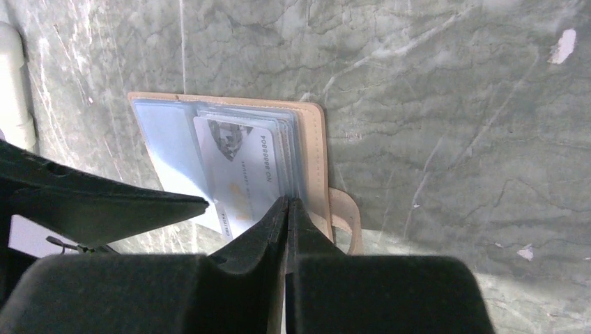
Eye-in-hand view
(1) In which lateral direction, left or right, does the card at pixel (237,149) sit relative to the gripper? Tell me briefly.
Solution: Looks like left.
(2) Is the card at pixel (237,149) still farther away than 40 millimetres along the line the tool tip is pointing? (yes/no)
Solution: No
